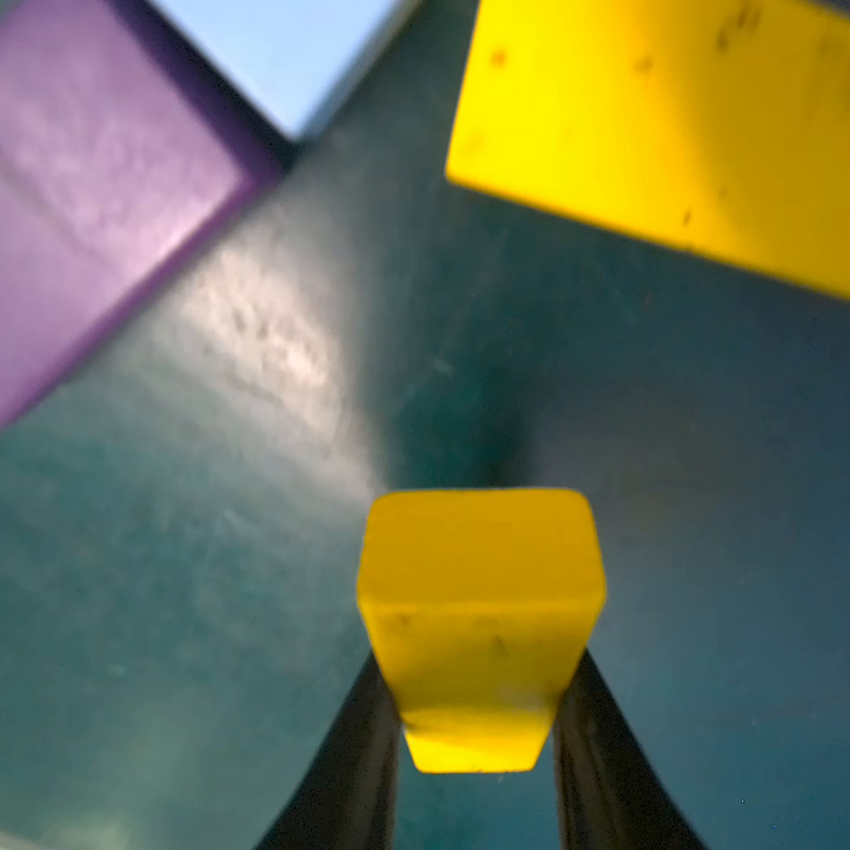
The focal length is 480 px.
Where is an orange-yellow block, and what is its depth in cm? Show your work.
Location: (483, 568)
Endpoints: (368, 633), (590, 629)
Size in pixels = √((590 - 368)² + (633 - 629)²) = 222 px
True size ≈ 3.2 cm
Depth = focal length · true size / size in pixels = 480 · 3.2 / 222 = 6.9 cm
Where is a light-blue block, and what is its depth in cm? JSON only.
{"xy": [294, 51], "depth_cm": 5.8}
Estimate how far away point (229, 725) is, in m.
0.139
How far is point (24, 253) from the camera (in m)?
0.066
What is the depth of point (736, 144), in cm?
6.8
